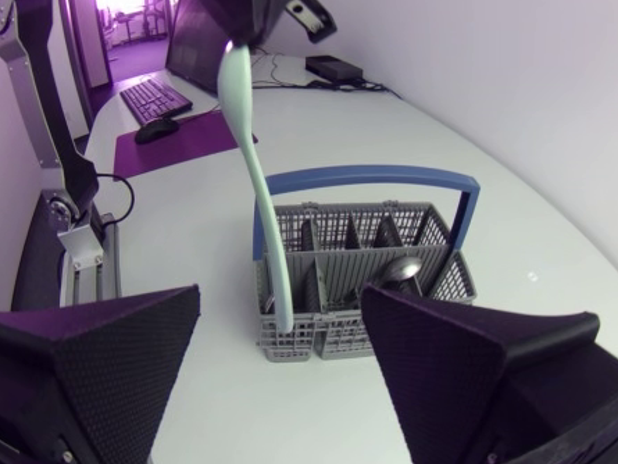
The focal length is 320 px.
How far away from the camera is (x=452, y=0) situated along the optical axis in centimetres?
62.0

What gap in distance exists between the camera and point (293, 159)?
0.67 metres

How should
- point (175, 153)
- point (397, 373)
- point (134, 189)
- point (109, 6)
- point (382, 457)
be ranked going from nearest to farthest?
1. point (397, 373)
2. point (382, 457)
3. point (134, 189)
4. point (175, 153)
5. point (109, 6)

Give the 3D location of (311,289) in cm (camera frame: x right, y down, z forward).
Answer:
(0.3, 5.9, 32.1)

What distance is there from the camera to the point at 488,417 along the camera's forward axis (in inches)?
1.76

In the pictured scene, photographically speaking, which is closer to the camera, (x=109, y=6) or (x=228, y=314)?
(x=228, y=314)

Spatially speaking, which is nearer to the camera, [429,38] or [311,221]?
[311,221]

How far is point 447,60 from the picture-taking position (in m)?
0.74

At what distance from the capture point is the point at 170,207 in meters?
0.54

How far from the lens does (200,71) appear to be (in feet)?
3.15

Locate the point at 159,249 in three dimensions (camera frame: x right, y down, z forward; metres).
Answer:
(-0.240, 0.031, 0.469)

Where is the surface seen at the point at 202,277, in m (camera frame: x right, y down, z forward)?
(-0.153, 0.067, 0.436)

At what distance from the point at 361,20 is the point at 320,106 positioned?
465 mm

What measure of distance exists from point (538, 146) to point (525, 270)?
348mm

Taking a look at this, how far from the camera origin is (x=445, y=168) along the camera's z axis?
66.7 cm

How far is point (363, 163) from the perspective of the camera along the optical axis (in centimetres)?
66.6

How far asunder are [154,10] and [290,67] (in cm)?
440.6

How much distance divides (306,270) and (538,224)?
53.5 cm

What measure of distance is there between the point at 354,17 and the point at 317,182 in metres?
1.10

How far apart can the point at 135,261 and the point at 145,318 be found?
1.465 ft

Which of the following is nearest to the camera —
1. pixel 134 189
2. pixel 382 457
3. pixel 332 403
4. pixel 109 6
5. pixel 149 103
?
pixel 382 457

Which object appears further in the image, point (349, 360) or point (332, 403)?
point (349, 360)

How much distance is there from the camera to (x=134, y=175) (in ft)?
2.00
